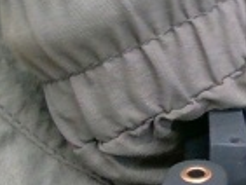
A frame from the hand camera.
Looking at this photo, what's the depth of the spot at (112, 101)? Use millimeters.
About 88 millimeters.
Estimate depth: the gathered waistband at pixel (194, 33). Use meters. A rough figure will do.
About 0.08 meters.
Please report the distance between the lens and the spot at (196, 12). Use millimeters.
About 88 millimeters.
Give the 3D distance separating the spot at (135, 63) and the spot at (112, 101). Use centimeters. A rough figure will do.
About 1 centimeter.
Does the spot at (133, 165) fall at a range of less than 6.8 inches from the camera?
Yes.
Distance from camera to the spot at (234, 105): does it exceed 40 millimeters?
Yes.
